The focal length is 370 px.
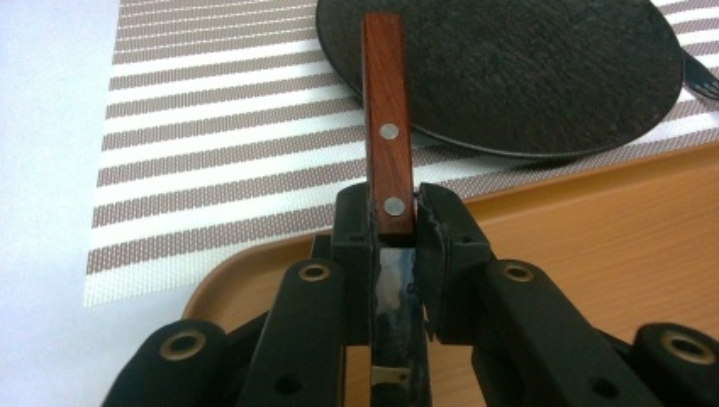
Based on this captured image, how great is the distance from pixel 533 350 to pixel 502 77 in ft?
0.633

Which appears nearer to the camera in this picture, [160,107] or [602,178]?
[602,178]

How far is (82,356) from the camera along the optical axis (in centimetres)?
13.8

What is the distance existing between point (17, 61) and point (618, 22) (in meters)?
0.369

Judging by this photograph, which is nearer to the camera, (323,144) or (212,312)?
(212,312)

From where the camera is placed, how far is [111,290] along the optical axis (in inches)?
5.94

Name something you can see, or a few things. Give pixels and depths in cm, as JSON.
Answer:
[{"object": "reddish wooden handle", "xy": [385, 119], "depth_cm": 10.4}, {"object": "wooden tray", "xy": [592, 229], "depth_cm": 16.7}, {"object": "dark round plate", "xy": [526, 68], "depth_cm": 21.6}, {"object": "striped placemat", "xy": [212, 153], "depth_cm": 18.8}]

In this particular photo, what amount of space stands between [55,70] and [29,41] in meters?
0.037

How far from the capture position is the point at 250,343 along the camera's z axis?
0.219ft

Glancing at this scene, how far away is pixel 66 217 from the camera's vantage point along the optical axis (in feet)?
0.551

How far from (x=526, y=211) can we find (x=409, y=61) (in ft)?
0.352

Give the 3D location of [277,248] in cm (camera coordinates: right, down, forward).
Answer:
(-3.3, 1.8, 14.8)

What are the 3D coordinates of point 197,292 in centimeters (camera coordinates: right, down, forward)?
(-6.0, 3.3, 13.6)

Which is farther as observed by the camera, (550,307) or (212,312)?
(212,312)

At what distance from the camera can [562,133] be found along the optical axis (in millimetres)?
179

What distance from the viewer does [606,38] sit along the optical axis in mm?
225

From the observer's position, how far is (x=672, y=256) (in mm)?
162

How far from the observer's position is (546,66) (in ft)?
0.711
